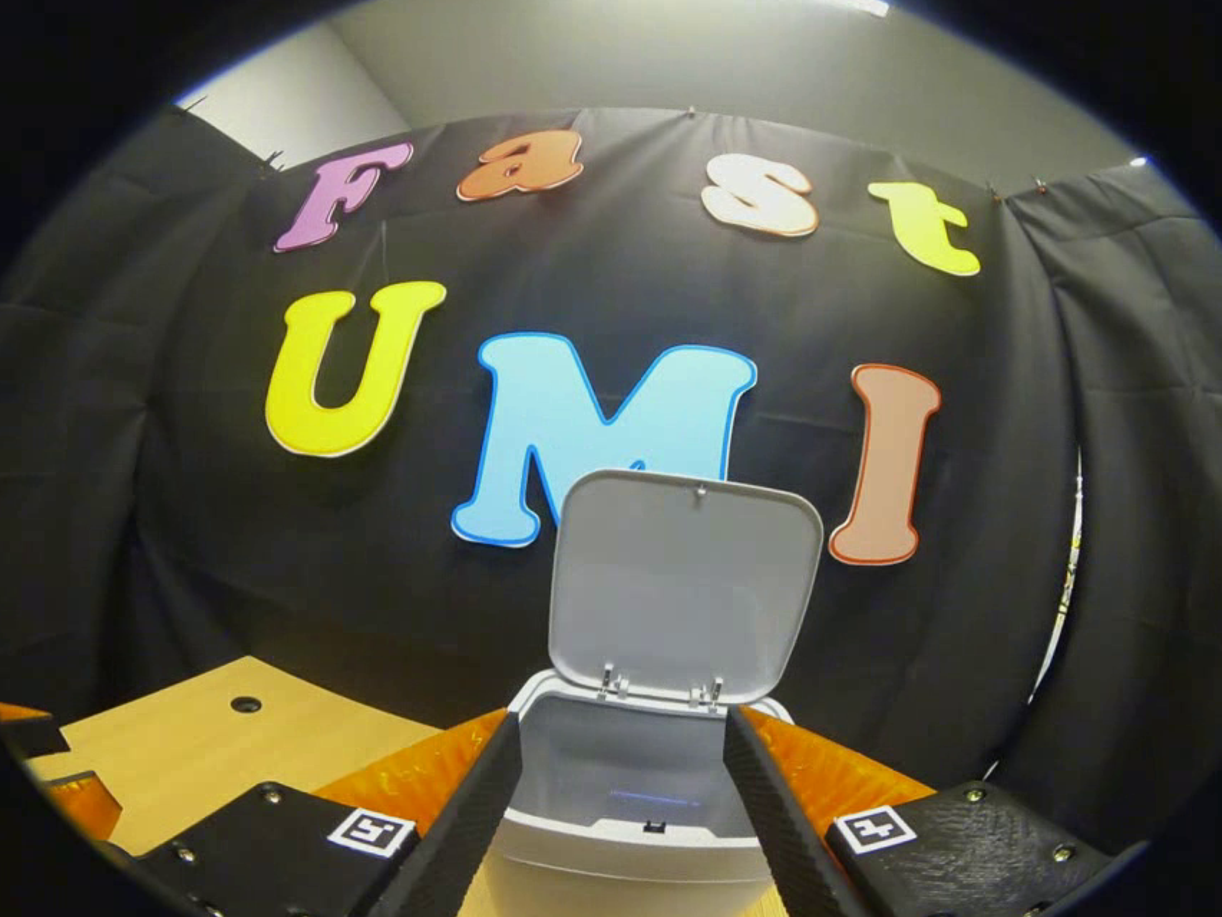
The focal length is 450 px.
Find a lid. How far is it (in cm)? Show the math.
Pixel: (684, 551)
Endpoints: (554, 572), (806, 603)
Apparent size = sqrt((806 - 554)**2 + (603 - 572)**2) = 254 px
True size ~ 18.3 cm
Distance = focal length * true size / apparent size = 450 * 18.3 / 254 = 32.4 cm
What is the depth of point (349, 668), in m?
0.599
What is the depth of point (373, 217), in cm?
52.6
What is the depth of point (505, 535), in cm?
53.6
